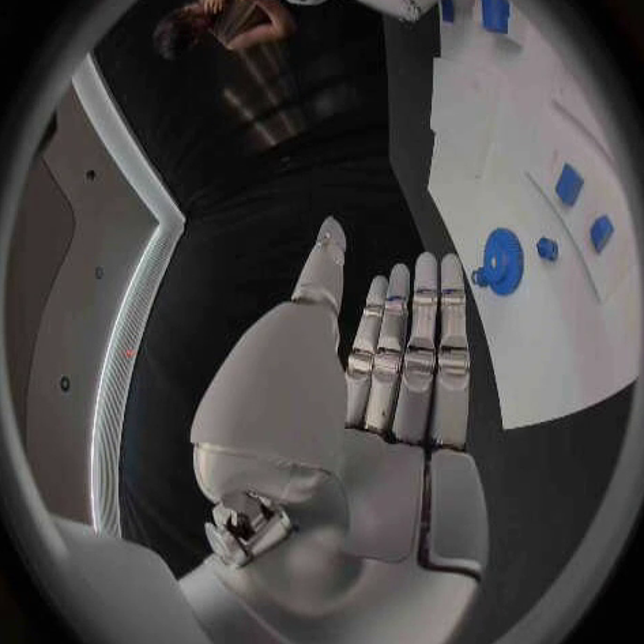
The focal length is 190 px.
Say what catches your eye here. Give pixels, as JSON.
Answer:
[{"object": "blue gear", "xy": [503, 260]}, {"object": "task board", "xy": [542, 347]}]

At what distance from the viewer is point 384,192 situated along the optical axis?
88.3 centimetres

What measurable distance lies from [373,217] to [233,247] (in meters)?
0.834

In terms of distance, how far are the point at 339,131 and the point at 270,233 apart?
0.654 meters

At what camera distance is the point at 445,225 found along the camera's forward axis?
284 mm

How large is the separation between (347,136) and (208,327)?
118.8 centimetres

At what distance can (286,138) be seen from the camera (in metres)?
0.933

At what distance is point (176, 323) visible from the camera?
97.8 cm

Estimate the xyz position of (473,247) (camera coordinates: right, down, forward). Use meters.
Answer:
(0.221, -0.088, 0.209)

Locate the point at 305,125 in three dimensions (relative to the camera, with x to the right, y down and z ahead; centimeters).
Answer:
(-10.2, -93.8, 87.2)

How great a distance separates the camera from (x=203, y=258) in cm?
111.7

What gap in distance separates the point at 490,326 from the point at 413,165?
381 mm

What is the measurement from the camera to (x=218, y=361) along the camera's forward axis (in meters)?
0.789

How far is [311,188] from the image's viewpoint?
3.391 feet

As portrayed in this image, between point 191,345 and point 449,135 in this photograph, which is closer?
point 449,135

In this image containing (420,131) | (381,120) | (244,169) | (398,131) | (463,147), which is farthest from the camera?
(244,169)

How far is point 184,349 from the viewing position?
0.885 m

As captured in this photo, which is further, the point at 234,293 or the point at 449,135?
the point at 234,293
